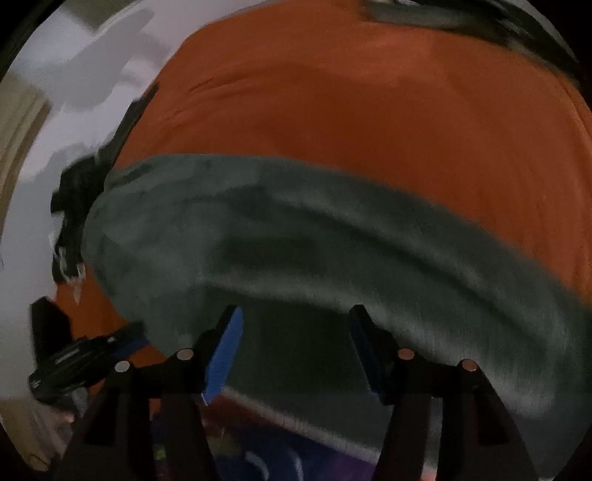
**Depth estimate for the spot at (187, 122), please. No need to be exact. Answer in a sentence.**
The depth of the spot at (187, 122) is 377 millimetres.

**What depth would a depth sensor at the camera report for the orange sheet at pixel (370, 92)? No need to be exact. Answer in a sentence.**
The distance from the camera to the orange sheet at pixel (370, 92) is 242 millimetres.

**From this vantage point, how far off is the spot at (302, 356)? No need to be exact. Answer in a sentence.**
In this image, the depth of the spot at (302, 356) is roughly 161 millimetres.

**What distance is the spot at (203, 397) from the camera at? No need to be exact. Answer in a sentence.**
The photo places the spot at (203, 397) at a depth of 62 millimetres.

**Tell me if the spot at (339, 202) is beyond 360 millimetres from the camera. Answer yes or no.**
No.

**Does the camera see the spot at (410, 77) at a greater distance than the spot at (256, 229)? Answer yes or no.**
Yes.

